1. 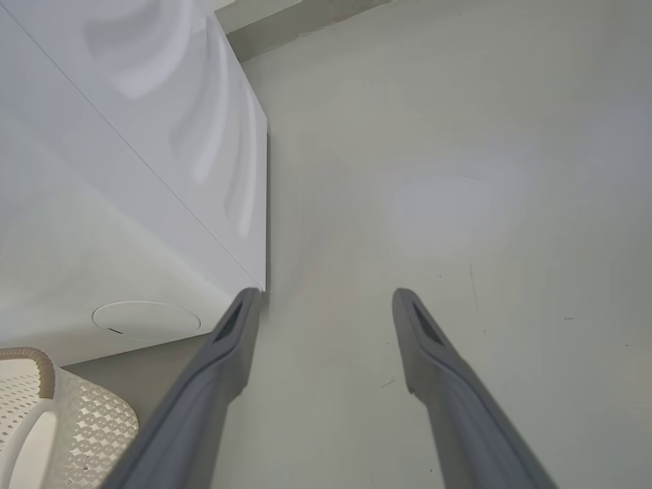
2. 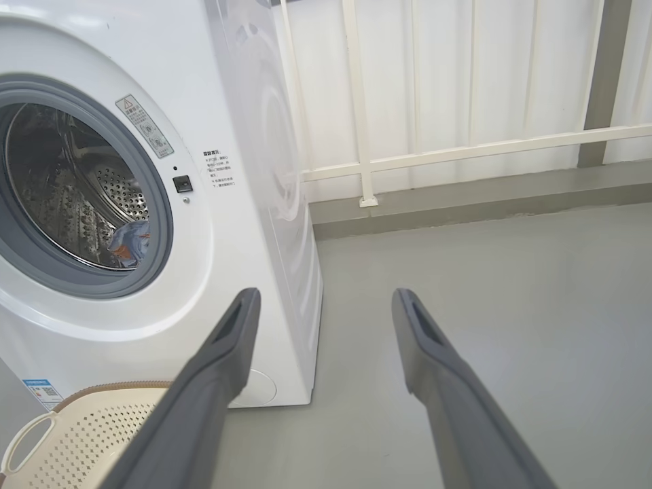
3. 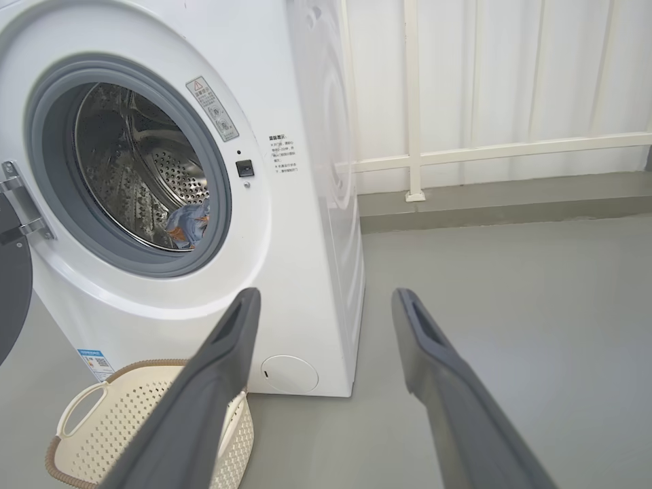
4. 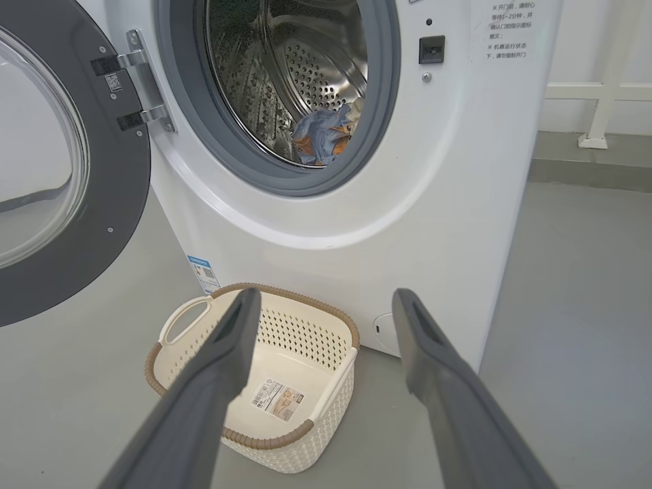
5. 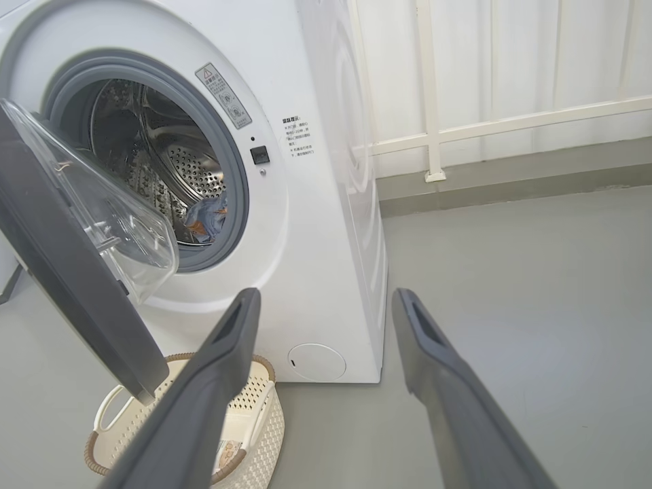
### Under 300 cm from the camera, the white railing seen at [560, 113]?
yes

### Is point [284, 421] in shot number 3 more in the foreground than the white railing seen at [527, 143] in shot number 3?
yes

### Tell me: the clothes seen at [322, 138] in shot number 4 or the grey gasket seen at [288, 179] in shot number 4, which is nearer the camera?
Going with the grey gasket.

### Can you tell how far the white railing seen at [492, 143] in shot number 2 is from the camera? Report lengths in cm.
The white railing seen at [492, 143] in shot number 2 sits about 116.7 cm away.

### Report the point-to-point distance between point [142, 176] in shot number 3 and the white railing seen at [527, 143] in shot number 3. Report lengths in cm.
It comes to 114.4 cm.

